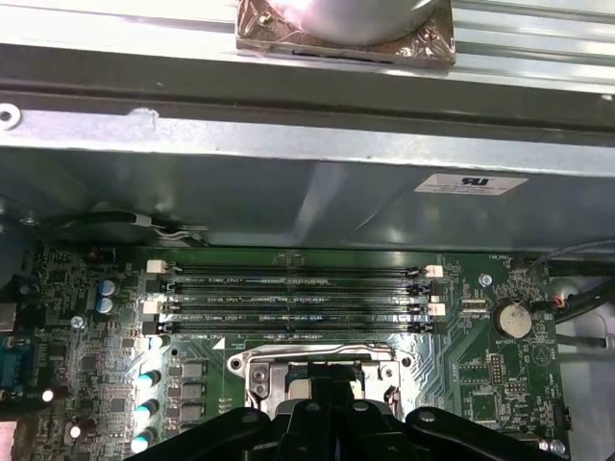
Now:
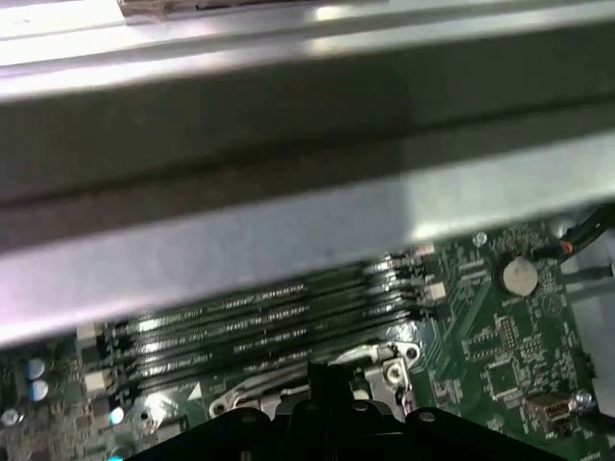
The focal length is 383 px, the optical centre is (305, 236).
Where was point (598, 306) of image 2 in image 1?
[587, 371]
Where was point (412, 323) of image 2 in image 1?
[412, 335]
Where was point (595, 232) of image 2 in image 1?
[594, 303]
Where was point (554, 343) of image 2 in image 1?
[538, 390]
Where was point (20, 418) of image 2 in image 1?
[83, 325]
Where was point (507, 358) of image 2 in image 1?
[491, 391]
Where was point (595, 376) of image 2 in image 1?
[571, 429]
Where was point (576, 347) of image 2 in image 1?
[557, 399]
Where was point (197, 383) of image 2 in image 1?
[223, 337]
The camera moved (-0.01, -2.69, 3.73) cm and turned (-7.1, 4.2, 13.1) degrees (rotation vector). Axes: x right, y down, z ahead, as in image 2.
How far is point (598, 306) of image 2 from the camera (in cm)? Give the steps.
Match in image 1: (587, 371)
Lens distortion: small
Corrected for the turn = (587, 371) rotated by (7.1, -4.2, -13.1) degrees = (556, 256)
Shift in y = 256 - 306 = -50 px
Pixels from centre = 256 - 236 = 20 px
Depth = (focal length * move down - pixels from centre * move ahead) / shift = (383 * (-2.69) - 20 * 3.73) / (-50) = (-1030.27 - 74.6) / (-50) = -1104.87 / (-50) = 22.1 cm
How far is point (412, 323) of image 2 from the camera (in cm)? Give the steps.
Match in image 1: (412, 335)
Lens distortion: small
Corrected for the turn = (412, 335) rotated by (7.1, -4.2, -13.1) degrees = (394, 262)
Shift in y = 262 - 323 = -61 px
Pixels from centre = 262 - 236 = 26 px
Depth = (focal length * move down - pixels from centre * move ahead) / shift = (383 * (-2.69) - 26 * 3.73) / (-61) = (-1030.27 - 96.98) / (-61) = -1127.25 / (-61) = 18.5 cm
